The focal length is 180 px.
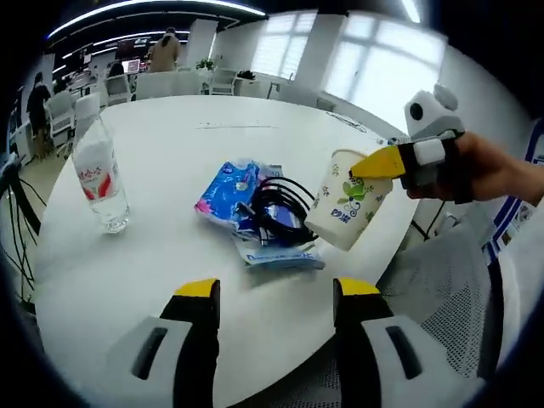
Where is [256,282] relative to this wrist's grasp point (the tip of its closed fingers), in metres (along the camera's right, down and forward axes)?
(-0.022, 0.041, 0.067)

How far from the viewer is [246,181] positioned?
0.272 m

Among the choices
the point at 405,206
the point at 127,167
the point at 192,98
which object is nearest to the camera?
the point at 127,167

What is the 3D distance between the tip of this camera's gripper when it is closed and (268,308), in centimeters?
7.9

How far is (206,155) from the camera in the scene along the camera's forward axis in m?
0.364

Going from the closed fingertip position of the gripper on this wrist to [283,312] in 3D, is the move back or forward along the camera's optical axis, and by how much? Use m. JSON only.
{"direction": "forward", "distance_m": 0.047}

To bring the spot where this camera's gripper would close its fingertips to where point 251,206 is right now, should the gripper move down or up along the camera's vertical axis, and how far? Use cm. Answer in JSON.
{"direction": "up", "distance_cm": 4.5}

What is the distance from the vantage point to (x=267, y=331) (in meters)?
0.150

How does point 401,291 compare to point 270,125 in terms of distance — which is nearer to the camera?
point 401,291

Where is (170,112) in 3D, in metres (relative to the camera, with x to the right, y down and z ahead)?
(-0.418, -0.353, 0.545)

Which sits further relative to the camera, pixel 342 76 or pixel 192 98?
pixel 342 76

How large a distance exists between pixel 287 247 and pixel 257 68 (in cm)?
471.3

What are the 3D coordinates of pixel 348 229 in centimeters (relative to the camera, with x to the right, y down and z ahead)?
(6.1, 2.3, 14.4)

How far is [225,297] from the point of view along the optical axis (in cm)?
16.7

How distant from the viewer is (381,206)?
1.371ft

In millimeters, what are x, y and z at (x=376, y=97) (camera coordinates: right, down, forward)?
(1431, -1532, 1979)

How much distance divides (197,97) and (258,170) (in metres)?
0.887

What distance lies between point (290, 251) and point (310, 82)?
3276 mm

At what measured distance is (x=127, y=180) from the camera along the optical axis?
240 mm

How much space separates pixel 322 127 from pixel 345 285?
946mm

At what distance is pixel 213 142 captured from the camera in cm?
42.2

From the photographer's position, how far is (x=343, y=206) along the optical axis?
145 millimetres

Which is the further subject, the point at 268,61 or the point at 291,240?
the point at 268,61

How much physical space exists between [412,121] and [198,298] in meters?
0.276

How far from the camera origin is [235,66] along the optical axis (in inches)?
152.95

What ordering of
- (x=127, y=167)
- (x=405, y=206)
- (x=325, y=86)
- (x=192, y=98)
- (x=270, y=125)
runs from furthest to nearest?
(x=325, y=86)
(x=192, y=98)
(x=270, y=125)
(x=405, y=206)
(x=127, y=167)

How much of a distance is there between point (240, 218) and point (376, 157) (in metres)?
0.161
